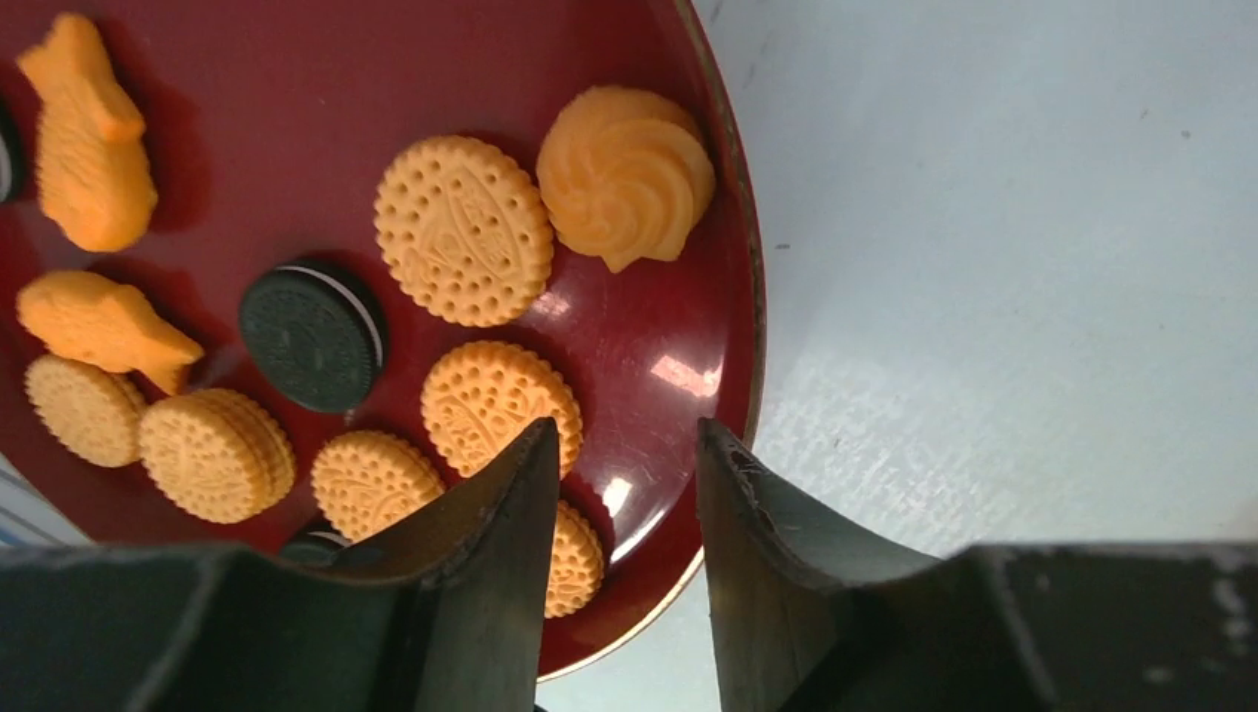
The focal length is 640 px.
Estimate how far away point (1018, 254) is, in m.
0.137
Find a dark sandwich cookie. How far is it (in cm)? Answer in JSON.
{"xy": [310, 335], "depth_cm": 18.2}
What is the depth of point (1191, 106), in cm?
11.9
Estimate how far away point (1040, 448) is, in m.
0.155
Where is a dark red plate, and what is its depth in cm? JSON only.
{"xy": [654, 373], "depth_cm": 16.7}
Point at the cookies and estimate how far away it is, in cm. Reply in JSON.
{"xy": [462, 230], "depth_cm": 15.3}
